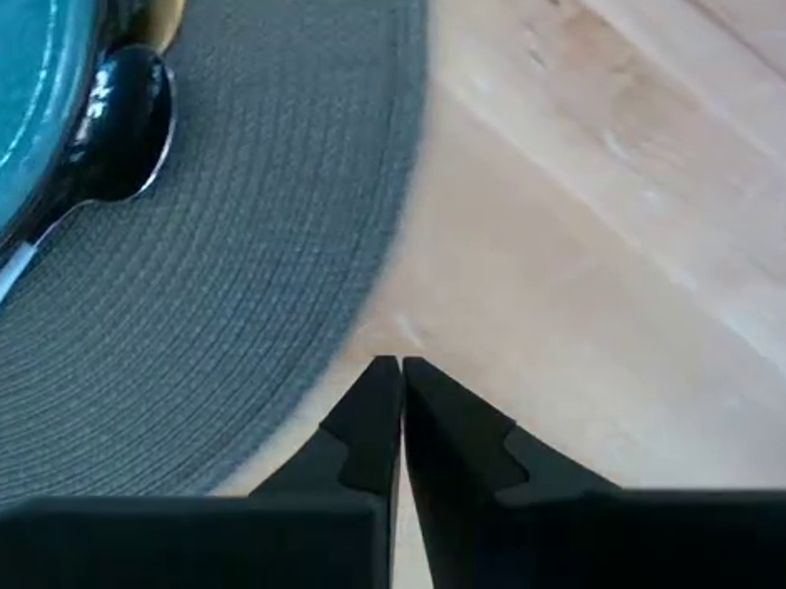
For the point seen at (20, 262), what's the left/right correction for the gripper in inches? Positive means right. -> -4.9
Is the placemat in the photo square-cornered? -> No, its visible edge is curved.
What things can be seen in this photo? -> A spoon, part of a blue dish, a yellowish-brown object at the top edge, a placemat, a pale wooden surface and the dark gripper fingers.
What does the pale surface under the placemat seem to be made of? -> It seems to be made of wood.
